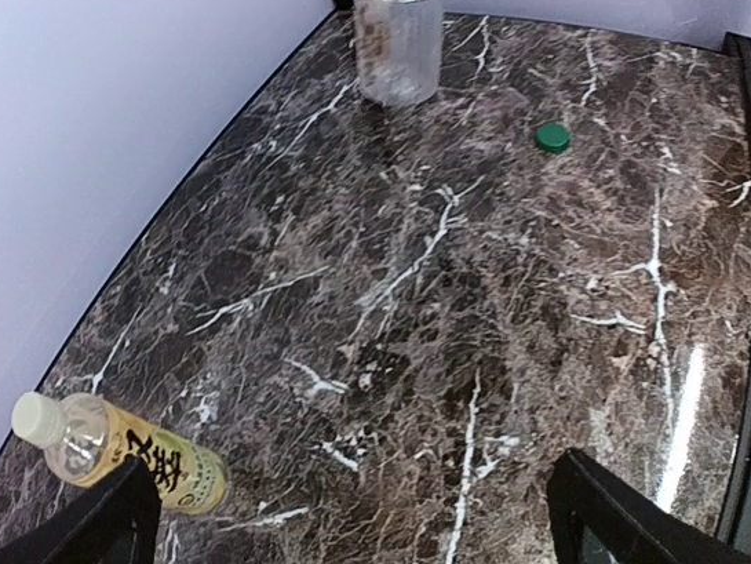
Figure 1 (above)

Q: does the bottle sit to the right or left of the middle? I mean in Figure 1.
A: Left
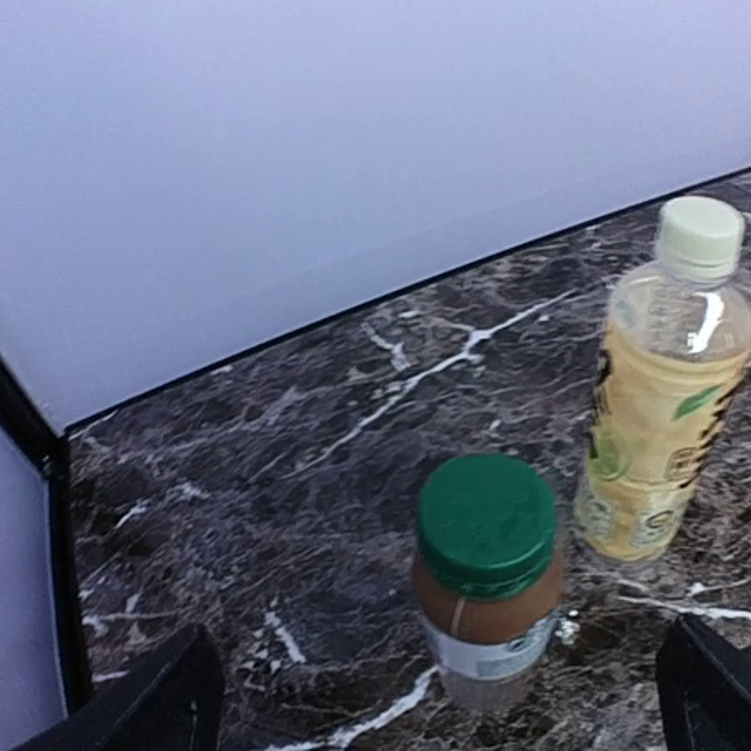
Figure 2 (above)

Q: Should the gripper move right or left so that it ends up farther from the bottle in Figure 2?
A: Left
